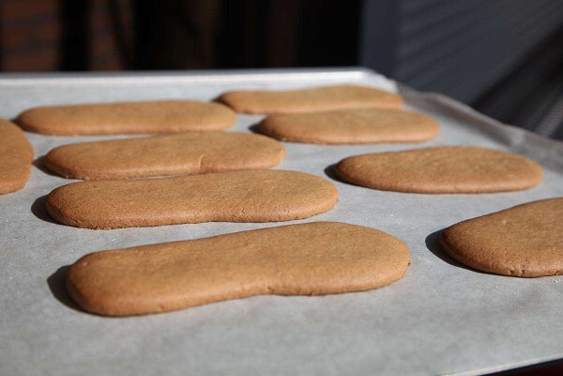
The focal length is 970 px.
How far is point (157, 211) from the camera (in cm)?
35.9
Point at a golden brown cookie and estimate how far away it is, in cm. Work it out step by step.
Position in the image: (238, 267)
Endpoints: (67, 287), (407, 250)
Size in the image = √((407 − 67)² + (287 − 250)²) = 342 px
Actual size ≈ 11.4 cm
Depth = focal length × actual size ÷ size in the image = 970 × 11.4 ÷ 342 = 32.3 cm
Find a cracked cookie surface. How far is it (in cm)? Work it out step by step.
Position in the image: (165, 156)
Endpoints: (45, 162), (283, 148)
Size in the image = √((283 − 45)² + (162 − 148)²) = 238 px
Actual size ≈ 10.1 cm
Depth = focal length × actual size ÷ size in the image = 970 × 10.1 ÷ 238 = 41.2 cm
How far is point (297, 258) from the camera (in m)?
0.331
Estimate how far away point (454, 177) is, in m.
0.411
